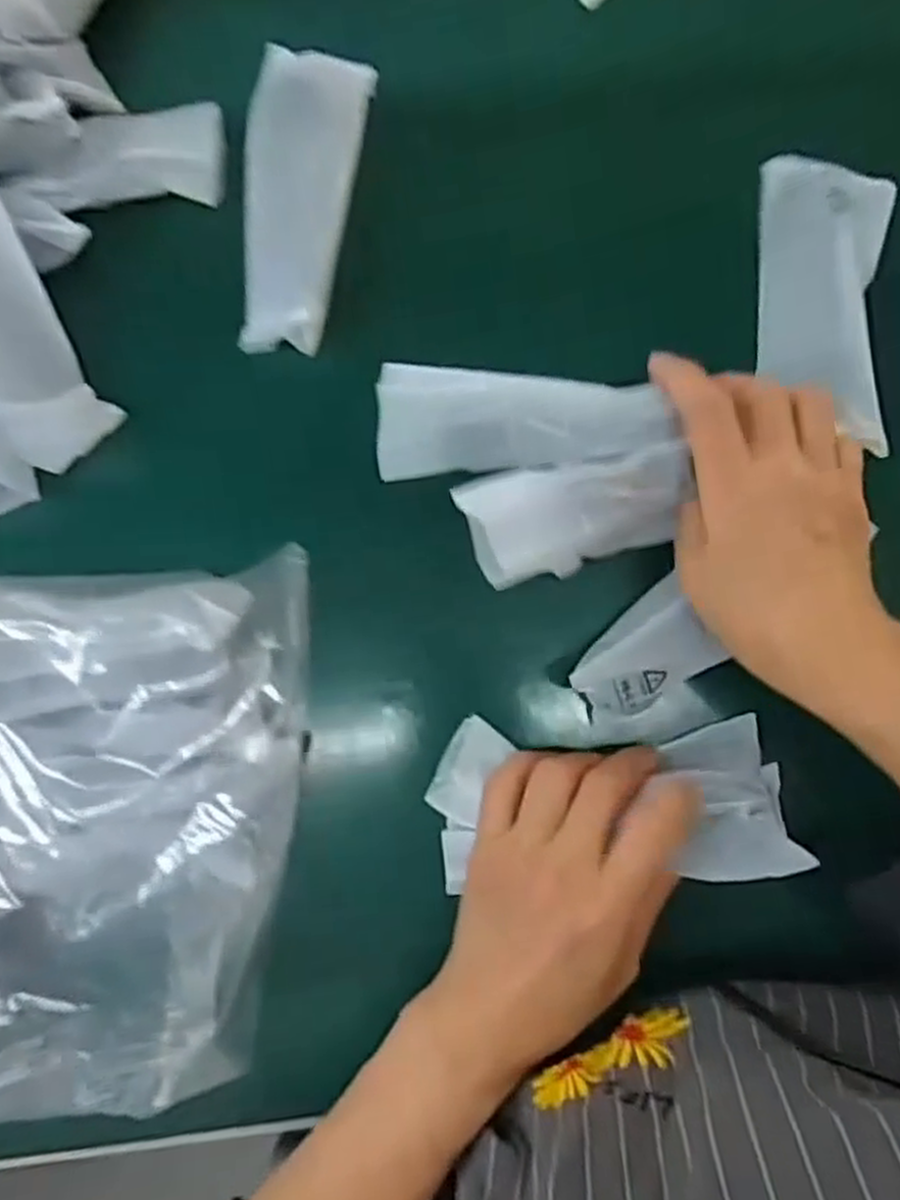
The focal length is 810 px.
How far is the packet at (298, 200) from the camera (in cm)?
38.0
